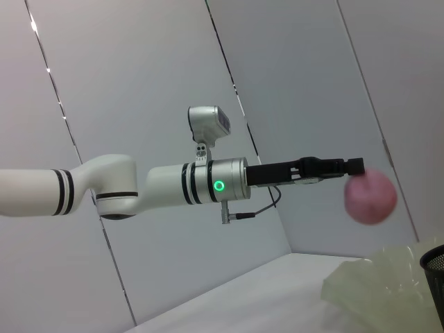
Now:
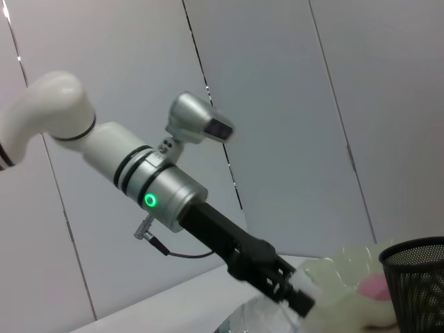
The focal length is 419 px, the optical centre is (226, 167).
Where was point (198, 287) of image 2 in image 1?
[234, 290]
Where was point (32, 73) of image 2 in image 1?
[63, 85]
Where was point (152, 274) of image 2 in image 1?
[189, 277]
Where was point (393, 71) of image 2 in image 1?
[428, 59]
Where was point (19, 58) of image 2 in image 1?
[48, 70]
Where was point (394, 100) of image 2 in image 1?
[431, 89]
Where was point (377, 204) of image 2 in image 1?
[418, 200]
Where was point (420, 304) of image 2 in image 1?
out of view
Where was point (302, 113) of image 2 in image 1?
[333, 108]
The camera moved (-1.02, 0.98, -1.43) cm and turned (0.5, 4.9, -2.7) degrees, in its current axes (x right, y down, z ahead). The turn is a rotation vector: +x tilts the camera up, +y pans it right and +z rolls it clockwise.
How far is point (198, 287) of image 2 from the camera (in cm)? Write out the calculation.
Match in image 1: (234, 290)
Lens distortion: small
Corrected for the turn = (234, 290) rotated by (-0.5, -4.9, 2.7) degrees = (192, 294)
Disparity in y = 294 - 287 = 7 px, too small to triangulate
Depth by eye ≈ 89.8 cm
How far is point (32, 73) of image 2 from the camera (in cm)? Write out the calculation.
Match in image 1: (63, 85)
Lens distortion: small
Corrected for the turn = (63, 85) rotated by (-0.5, -4.9, 2.7) degrees = (25, 77)
Disparity in x = 25 - 32 = -7 px, too small to triangulate
Depth by eye ≈ 87.8 cm
